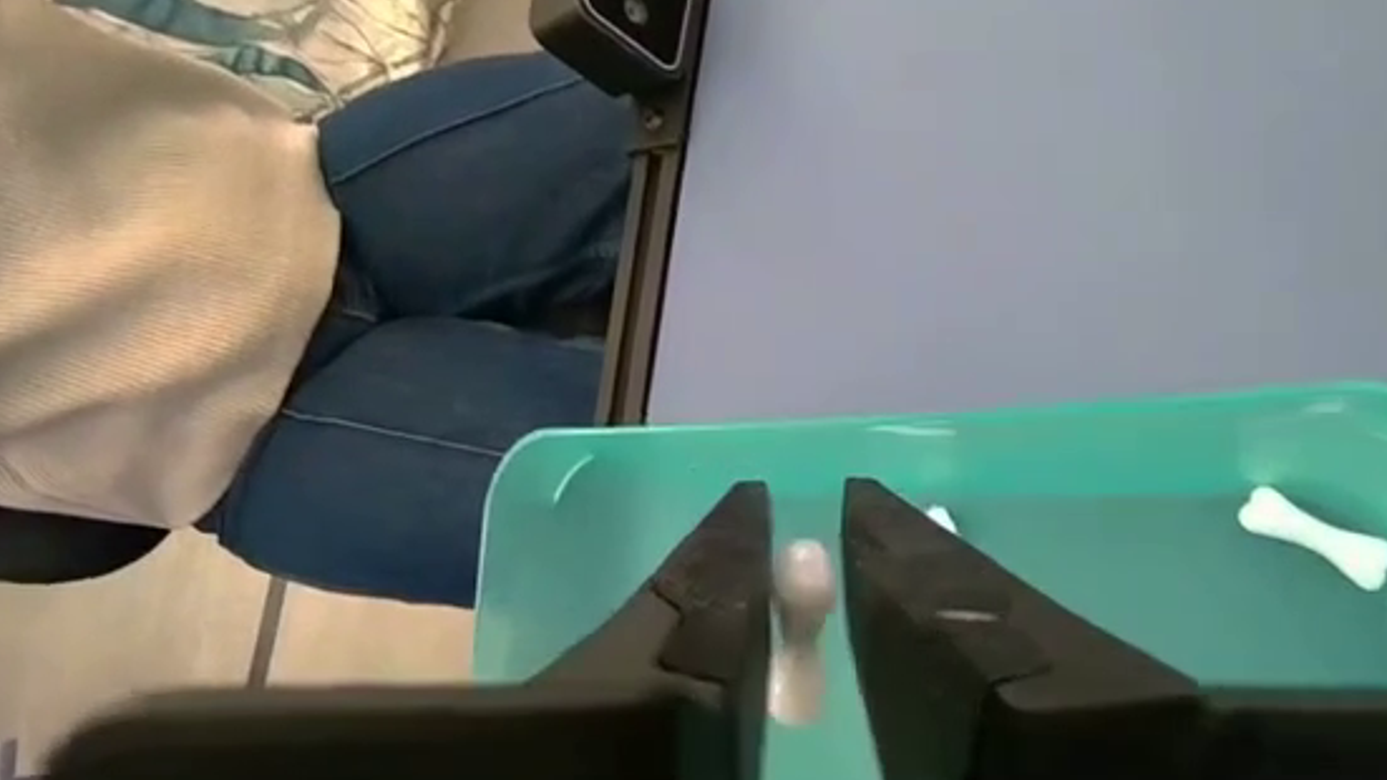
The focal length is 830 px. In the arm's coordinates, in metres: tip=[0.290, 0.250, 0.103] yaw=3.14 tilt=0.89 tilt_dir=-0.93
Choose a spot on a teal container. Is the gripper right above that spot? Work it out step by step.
Teal container: pixel (1035, 522)
Where the gripper would land: (1042, 574)
Gap right in the picture ~ 0.000 m
Gap up in the picture ~ 0.012 m
Picture right, in the arm's axes = (cos(yaw), sin(yaw)) = (cos(3.14), sin(3.14)) = (-1.000, 0.002)
Picture up, in the arm's axes = (-sin(yaw), cos(yaw)) = (-0.002, -1.000)
Move = gap right * picture right + gap up * picture up = 0.000 * (-1.000, 0.002) + 0.012 * (-0.002, -1.000) = (0.000, -0.012) m
Goal = tip + move = (0.290, 0.250) + (0.000, -0.012) = (0.290, 0.238) m
Distance to move = sqrt(0.000**2 + (-0.012)**2) = 0.012 m
Lined up (within 0.02 m)? 0.012 < 0.02, so yes
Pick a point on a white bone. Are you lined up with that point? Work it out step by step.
White bone: pixel (1315, 537)
Where the gripper would land: (1042, 574)
Gap right in the picture ~ 0.053 m
Gap up in the picture ~ 0.004 m
Picture right, in the arm's axes = (cos(yaw), sin(yaw)) = (cos(3.14), sin(3.14)) = (-1.000, 0.002)
Picture up, in the arm's axes = (-sin(yaw), cos(yaw)) = (-0.002, -1.000)
Move = gap right * picture right + gap up * picture up = 0.053 * (-1.000, 0.002) + 0.004 * (-0.002, -1.000) = (-0.053, -0.004) m
Goal = tip + move = (0.290, 0.250) + (-0.053, -0.004) = (0.237, 0.246) m
Distance to move = sqrt((-0.053)**2 + (-0.004)**2) = 0.053 m
Lined up (within 0.02 m)? 0.053 >= 0.02, so no
